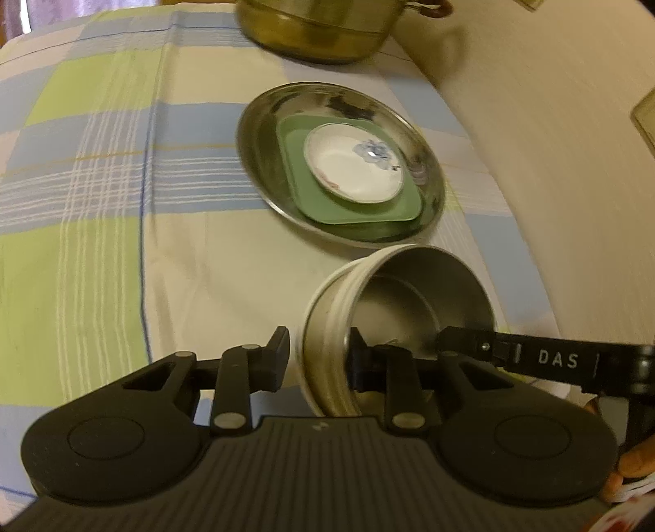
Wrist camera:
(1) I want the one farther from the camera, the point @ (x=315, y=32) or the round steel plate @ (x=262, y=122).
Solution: The point @ (x=315, y=32)
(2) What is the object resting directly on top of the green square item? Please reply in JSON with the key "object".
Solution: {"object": "small white dish with a floral design"}
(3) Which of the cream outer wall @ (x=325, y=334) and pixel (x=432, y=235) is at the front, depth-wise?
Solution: The cream outer wall @ (x=325, y=334)
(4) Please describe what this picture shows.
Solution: A black gripper is positioned at a metal vessel on a table with a checked cloth, near a stack of dishes and a metal pot.
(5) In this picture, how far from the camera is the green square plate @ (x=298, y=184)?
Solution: About 274 millimetres
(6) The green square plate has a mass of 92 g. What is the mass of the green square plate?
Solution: 92 g
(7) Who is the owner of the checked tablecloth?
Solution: The photo cannot show that.
